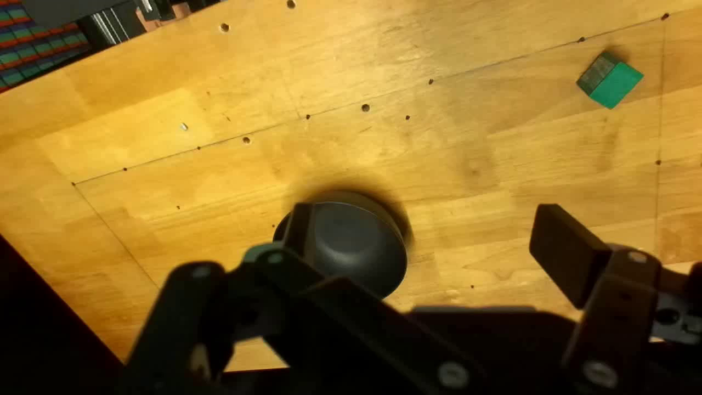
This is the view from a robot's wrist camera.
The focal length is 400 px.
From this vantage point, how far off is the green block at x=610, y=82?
~14.9 inches

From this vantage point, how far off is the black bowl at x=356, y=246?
~22.6 inches

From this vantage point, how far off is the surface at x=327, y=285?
~3.7 inches

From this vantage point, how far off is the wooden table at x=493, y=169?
~19.1 inches

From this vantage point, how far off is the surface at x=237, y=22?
~17.8 inches

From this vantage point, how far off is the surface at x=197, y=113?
~20.4 inches

